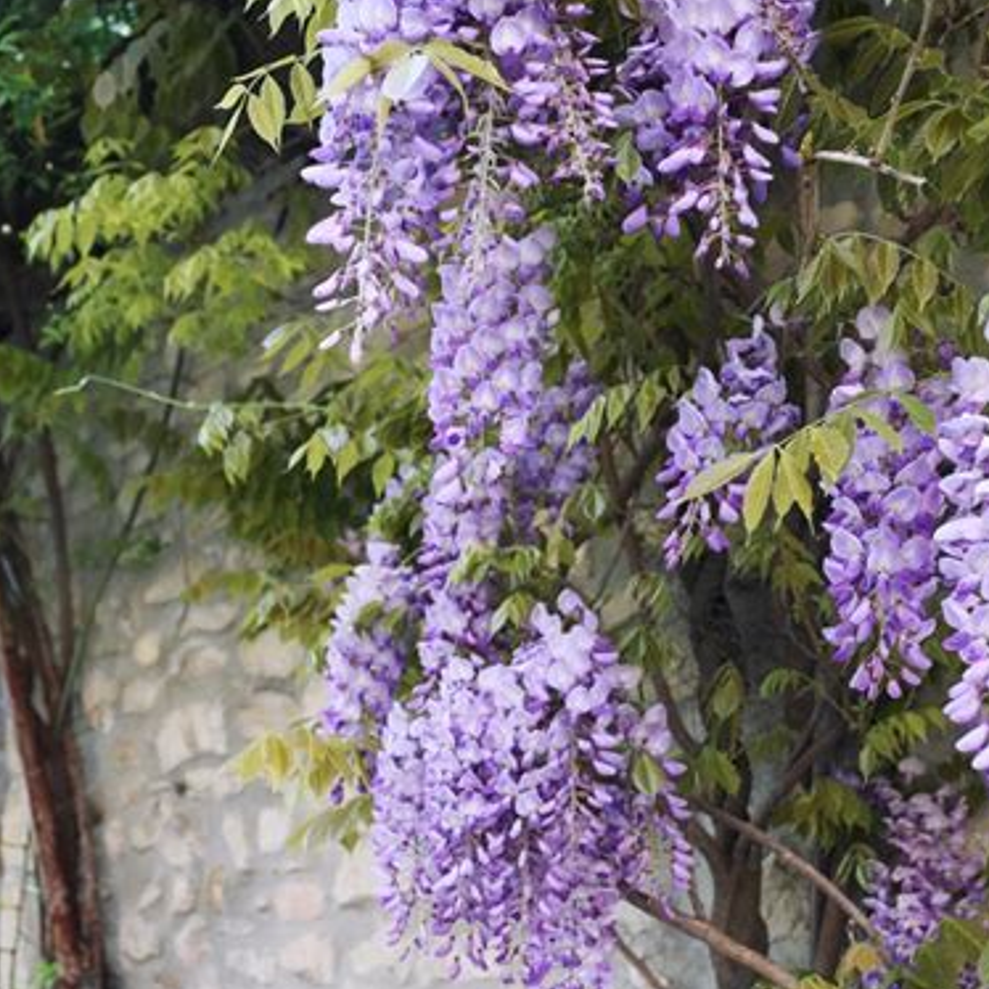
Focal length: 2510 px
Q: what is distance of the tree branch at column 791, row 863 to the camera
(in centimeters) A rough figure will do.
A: Its depth is about 172 centimeters.
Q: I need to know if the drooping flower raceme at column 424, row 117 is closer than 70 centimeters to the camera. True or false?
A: False
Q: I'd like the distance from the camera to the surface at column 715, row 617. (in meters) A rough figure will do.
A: Roughly 1.89 meters from the viewpoint.
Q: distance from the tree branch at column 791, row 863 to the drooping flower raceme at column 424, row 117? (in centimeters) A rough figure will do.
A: It's about 57 centimeters.
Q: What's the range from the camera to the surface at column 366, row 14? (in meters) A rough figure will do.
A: I'd say 1.45 meters.
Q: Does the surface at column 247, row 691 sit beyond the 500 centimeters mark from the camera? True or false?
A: False
